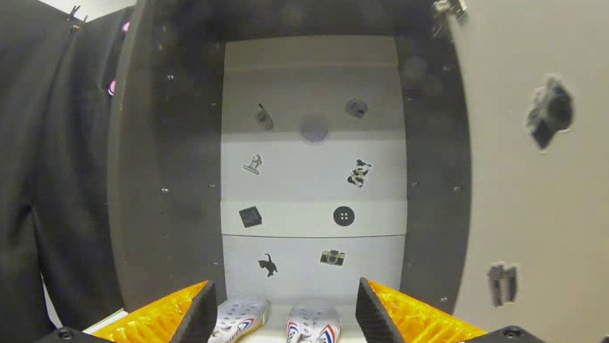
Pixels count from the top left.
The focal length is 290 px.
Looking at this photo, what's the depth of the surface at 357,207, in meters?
~0.491 m.
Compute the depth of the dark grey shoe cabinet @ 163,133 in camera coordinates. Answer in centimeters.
~33.2 cm.
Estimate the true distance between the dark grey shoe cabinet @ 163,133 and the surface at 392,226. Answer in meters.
~0.399 m.
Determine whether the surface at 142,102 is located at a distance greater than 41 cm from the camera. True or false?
False.
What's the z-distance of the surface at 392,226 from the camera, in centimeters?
~48.2 cm.
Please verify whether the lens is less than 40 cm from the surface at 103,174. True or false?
False.
